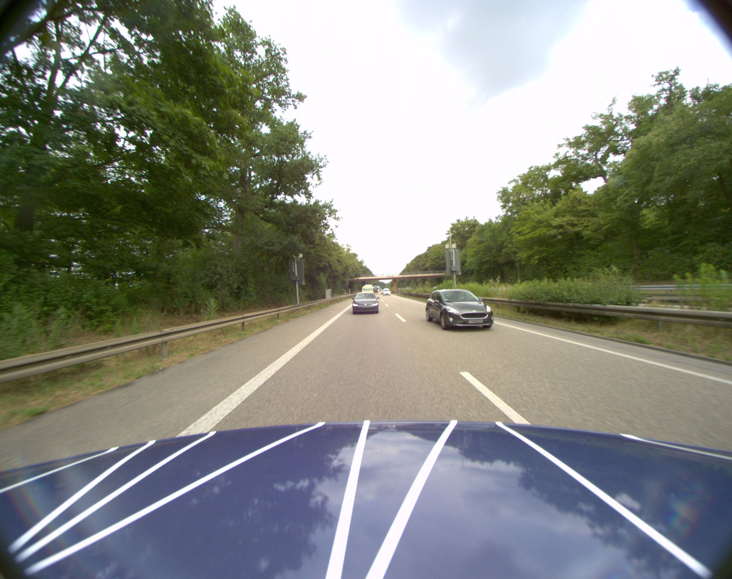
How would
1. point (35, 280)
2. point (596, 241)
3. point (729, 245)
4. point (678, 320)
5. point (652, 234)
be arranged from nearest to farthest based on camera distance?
1. point (678, 320)
2. point (35, 280)
3. point (729, 245)
4. point (652, 234)
5. point (596, 241)

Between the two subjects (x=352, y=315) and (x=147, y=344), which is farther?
(x=352, y=315)

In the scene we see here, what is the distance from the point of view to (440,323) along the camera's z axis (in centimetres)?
1164

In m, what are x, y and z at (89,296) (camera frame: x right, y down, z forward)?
(-8.50, 0.12, 7.87)

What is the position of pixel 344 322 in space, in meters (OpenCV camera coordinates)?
(-1.21, 1.60, 13.71)

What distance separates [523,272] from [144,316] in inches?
1816

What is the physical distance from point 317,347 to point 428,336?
12.2 feet

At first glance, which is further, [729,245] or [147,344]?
[729,245]

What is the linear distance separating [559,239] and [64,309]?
42446mm

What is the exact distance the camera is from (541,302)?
9.90 metres

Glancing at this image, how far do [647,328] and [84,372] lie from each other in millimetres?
13180

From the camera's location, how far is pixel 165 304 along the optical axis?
454 inches

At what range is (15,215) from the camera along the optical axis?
8.24m

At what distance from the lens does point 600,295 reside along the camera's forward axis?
7865mm

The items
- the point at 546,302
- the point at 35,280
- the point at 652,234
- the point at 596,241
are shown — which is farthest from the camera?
the point at 596,241

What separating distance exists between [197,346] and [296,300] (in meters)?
20.4

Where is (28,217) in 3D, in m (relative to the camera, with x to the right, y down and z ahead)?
(-11.04, -2.44, 8.38)

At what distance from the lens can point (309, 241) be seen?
26.7 meters

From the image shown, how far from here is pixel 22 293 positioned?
6.65m

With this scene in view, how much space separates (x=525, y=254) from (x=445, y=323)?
98.6 ft

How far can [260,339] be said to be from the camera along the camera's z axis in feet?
31.1

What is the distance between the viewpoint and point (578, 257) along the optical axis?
3122cm

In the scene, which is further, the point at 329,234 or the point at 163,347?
the point at 329,234
